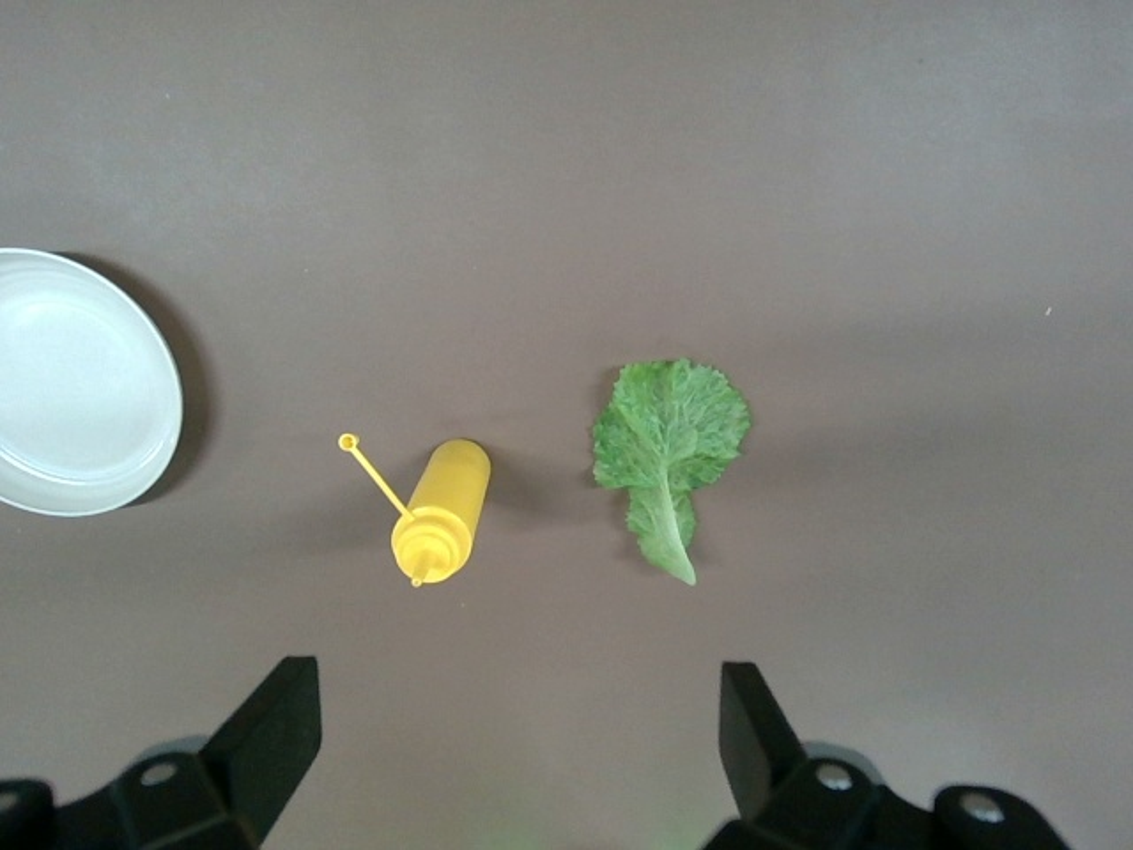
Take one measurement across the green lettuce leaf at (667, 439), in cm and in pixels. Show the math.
True size ≈ 13.8 cm
Endpoints: (634, 532), (694, 364)
Size in the image = √((694 - 634)² + (532 - 364)²) = 178 px
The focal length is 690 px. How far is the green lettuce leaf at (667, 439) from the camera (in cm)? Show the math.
Depth = focal length · true size / size in the image = 690 · 13.8 / 178 = 53.5 cm
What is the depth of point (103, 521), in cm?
54.7
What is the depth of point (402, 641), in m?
0.584
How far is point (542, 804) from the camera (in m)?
0.635
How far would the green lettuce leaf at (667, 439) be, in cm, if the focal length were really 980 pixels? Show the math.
Depth = focal length · true size / size in the image = 980 · 13.8 / 178 = 76.0 cm
